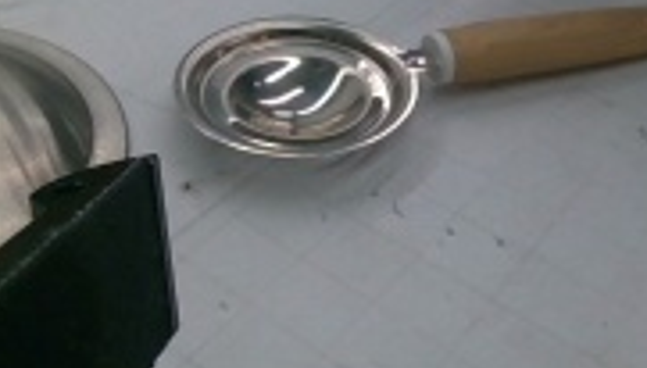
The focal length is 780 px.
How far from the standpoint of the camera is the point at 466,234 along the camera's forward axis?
0.216m

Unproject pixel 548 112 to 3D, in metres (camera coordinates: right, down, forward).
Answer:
(0.077, -0.024, 0.255)

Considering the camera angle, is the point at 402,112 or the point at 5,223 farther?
the point at 402,112

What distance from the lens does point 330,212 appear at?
8.74 inches

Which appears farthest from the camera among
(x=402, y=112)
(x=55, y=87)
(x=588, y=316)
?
(x=55, y=87)

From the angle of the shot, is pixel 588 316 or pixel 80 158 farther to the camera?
pixel 80 158

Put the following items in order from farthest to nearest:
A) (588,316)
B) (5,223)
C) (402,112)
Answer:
(402,112) > (5,223) > (588,316)

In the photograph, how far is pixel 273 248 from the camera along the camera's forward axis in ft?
0.696

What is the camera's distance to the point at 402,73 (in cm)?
25.4

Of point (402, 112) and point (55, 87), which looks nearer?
point (402, 112)

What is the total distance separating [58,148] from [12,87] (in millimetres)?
35

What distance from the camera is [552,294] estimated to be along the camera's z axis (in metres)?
0.200

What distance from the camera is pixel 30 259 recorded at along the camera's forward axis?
7.1 centimetres

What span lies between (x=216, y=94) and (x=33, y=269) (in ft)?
0.569

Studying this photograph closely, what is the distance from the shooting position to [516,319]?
0.194 metres

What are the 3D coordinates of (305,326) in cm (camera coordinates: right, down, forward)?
(-0.3, 3.5, 19.4)

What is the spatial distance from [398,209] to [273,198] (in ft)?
0.117

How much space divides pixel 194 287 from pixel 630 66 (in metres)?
0.177

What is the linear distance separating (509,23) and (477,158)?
54 millimetres

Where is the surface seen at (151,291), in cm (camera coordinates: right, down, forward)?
(-1.9, 1.2, 9.1)

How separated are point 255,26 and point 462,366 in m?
0.139

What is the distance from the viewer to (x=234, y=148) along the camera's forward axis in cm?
22.3

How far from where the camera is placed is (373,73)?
25.3cm
